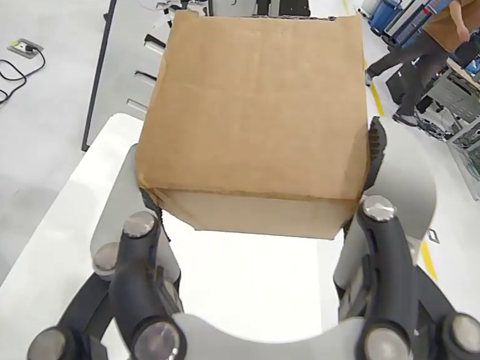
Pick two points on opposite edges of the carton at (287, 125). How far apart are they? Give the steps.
Real size ≈ 7.9 cm
Opposite edges: (144, 122), (368, 128)
Size in pixels = √((368 - 144)² + (128 - 122)²) = 224 px
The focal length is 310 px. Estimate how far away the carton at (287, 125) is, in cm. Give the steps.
Depth = focal length · real size / size in pixels = 310 · 7.9 / 224 = 10.9 cm
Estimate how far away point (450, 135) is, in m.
3.773
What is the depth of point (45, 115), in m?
1.378
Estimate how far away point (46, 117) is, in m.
1.378
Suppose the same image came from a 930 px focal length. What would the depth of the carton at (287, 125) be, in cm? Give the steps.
Depth = focal length · real size / size in pixels = 930 · 7.9 / 224 = 32.8 cm
